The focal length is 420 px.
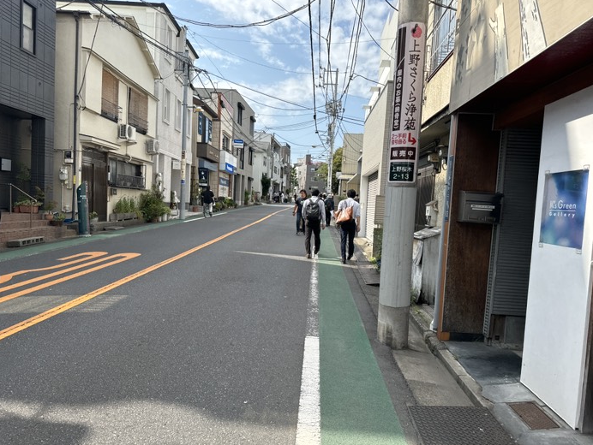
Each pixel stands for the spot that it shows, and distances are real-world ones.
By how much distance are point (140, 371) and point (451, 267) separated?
139 inches

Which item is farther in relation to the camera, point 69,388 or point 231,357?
point 231,357

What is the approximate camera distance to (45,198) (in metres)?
13.2

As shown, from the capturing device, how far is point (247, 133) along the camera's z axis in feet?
168

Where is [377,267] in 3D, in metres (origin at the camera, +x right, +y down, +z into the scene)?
(1.78, 0.99, 9.24)

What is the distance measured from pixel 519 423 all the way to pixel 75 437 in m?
3.18

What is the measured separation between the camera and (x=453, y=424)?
3275 mm

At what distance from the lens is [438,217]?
7.43m

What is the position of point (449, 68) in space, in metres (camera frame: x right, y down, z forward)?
(2.22, -2.24, 6.12)

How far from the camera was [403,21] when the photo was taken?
4656mm

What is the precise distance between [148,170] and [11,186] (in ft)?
29.0

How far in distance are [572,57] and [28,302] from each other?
667 centimetres

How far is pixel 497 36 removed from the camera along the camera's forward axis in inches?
153

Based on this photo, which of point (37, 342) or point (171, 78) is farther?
point (171, 78)

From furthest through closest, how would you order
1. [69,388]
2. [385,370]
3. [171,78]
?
1. [171,78]
2. [385,370]
3. [69,388]

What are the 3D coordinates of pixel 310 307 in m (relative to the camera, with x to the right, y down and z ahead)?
(0.21, 1.27, 6.29)

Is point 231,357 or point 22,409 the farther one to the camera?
point 231,357

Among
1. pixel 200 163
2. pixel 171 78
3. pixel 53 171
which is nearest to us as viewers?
pixel 53 171

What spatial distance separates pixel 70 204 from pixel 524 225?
14.0 meters

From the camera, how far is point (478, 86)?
423 cm

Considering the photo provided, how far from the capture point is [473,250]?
4.94m

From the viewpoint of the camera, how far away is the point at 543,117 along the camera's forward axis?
3.84m

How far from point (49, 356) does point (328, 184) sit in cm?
3026
